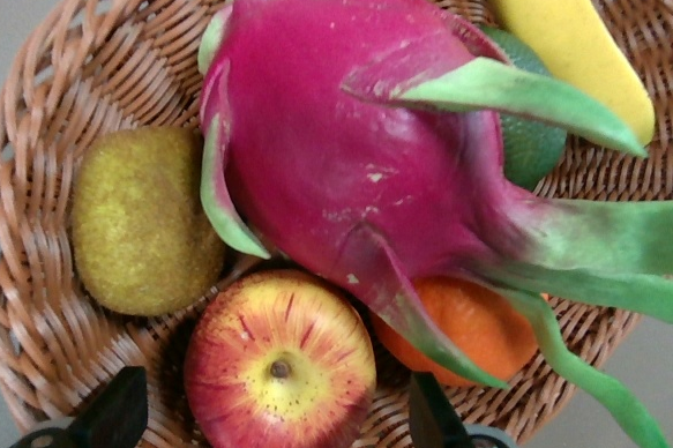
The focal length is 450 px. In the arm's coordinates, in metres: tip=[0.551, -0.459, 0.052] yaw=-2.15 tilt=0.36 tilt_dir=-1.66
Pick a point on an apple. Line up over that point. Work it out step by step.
Apple: pixel (281, 371)
Where the gripper would land: (279, 396)
Offset right in the picture ≈ -0.002 m
Offset up in the picture ≈ 0.013 m
Picture right, in the arm's axes = (cos(yaw), sin(yaw)) = (cos(-2.15), sin(-2.15)) = (-0.547, -0.837)
Picture up, in the arm's axes = (-sin(yaw), cos(yaw)) = (0.837, -0.547)
Move = offset right × picture right + offset up × picture up = -0.002 × (-0.547, -0.837) + 0.013 × (0.837, -0.547) = (0.012, -0.005) m
Target = tip + move = (0.551, -0.459) + (0.012, -0.005) = (0.563, -0.464) m
Length of the move = √(0.012² + (-0.005)²) = 0.013 m
Lined up already (within 0.02 m)? 0.013 < 0.02, so yes
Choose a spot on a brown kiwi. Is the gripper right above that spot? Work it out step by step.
Brown kiwi: pixel (142, 221)
Where the gripper would land: (279, 396)
Offset right in the picture ≈ -0.047 m
Offset up in the picture ≈ 0.064 m
Picture right, in the arm's axes = (cos(yaw), sin(yaw)) = (cos(-2.15), sin(-2.15)) = (-0.547, -0.837)
Picture up, in the arm's axes = (-sin(yaw), cos(yaw)) = (0.837, -0.547)
Move = offset right × picture right + offset up × picture up = -0.047 × (-0.547, -0.837) + 0.064 × (0.837, -0.547) = (0.079, 0.004) m
Target = tip + move = (0.551, -0.459) + (0.079, 0.004) = (0.630, -0.455) m
Length of the move = √(0.079² + 0.004²) = 0.079 m
Lined up (within 0.02 m)? 0.079 ≥ 0.02, so no
